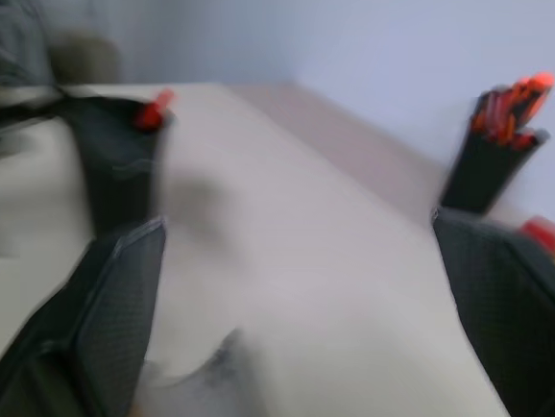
1. Please report the distance between the lens and the red marker at x=155, y=109. Answer in cm. A rough figure will do.
29 centimeters
2. Need depth of the spot at pixel x=263, y=379 from the camera. Answer in cm. A rough figure will do.
25 centimeters
3. What's the depth of the spot at pixel x=149, y=329 in this frame in cm? A rough figure will do.
8 centimeters
4. How far do you reckon the red marker at x=155, y=109 is from the spot at pixel x=87, y=294 in cm? A rough figure will do.
26 centimeters
5. Distance of the spot at pixel x=87, y=294 from the lens in cm? A rough figure will do.
6 centimeters
6. Order the spot at pixel x=298, y=71 and the spot at pixel x=137, y=341 by distance to the camera: which is closest?
The spot at pixel x=137, y=341
